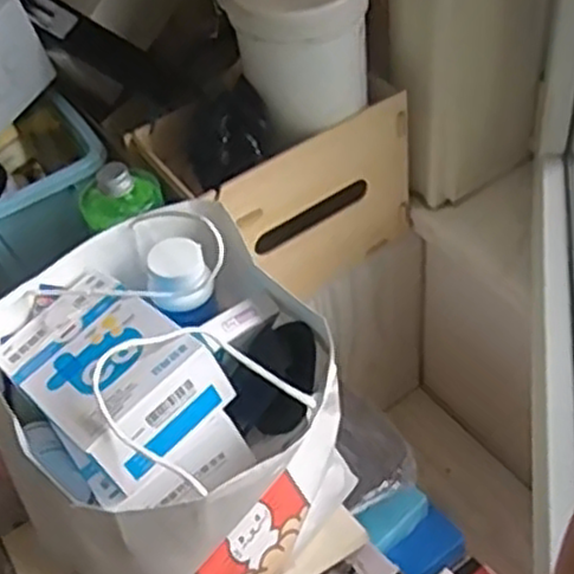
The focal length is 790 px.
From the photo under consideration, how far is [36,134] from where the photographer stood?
0.808 meters

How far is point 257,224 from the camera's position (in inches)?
26.62

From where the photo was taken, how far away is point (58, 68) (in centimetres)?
77.6

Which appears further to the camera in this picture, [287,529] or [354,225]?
[354,225]

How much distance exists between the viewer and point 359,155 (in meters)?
0.702

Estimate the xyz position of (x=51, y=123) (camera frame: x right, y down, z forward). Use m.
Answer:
(-0.235, -0.163, 0.803)

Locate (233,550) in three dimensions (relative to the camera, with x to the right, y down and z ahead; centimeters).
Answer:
(-3.7, 18.4, 54.8)

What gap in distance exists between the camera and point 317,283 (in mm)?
765

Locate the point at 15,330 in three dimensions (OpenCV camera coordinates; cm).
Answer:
(-19.2, 3.1, 56.6)

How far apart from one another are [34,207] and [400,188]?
0.339 metres

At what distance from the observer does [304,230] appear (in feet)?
2.366

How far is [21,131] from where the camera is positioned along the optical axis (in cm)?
80.3

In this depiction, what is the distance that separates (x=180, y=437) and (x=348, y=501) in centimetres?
23.0

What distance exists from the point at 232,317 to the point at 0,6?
35.0 centimetres

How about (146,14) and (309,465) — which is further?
(146,14)

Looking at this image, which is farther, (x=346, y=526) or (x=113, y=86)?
(x=113, y=86)

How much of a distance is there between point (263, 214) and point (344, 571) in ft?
0.996

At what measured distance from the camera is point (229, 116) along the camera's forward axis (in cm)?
64.6

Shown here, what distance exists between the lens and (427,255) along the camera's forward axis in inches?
33.49

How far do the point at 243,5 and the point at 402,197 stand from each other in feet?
0.814

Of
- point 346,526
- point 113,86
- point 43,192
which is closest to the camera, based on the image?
point 346,526

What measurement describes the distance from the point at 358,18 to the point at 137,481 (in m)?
0.386

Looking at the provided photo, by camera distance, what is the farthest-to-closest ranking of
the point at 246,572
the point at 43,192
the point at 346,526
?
the point at 43,192 → the point at 346,526 → the point at 246,572
